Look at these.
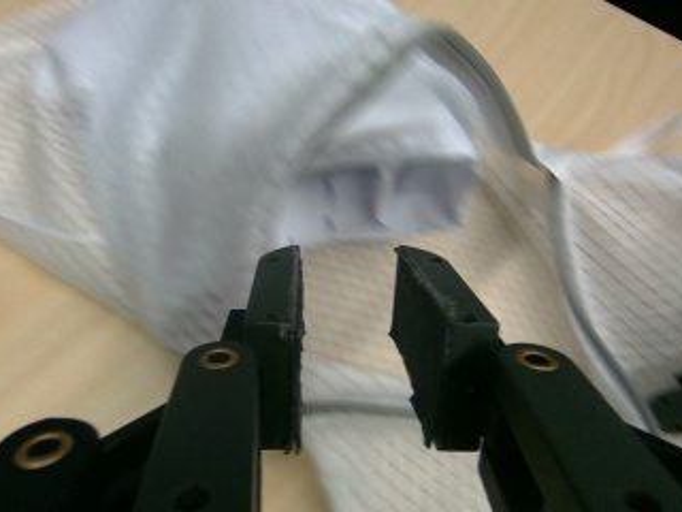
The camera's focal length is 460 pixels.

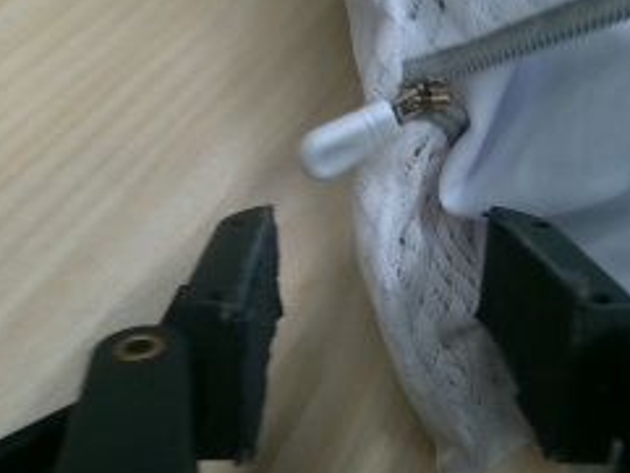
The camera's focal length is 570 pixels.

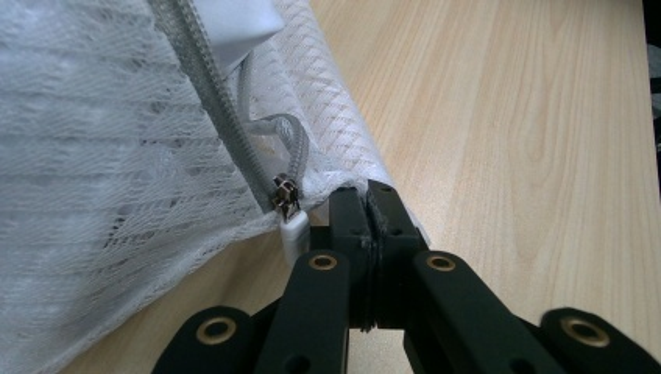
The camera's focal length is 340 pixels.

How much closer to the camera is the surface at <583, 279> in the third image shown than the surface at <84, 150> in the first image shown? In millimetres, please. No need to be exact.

87 mm

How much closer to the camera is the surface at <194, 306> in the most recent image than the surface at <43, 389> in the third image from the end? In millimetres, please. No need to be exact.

78 mm

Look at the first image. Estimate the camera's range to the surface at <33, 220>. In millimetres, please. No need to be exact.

~217 mm

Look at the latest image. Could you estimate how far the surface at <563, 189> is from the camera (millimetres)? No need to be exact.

~155 mm

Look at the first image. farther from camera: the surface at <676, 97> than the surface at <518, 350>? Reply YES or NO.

YES

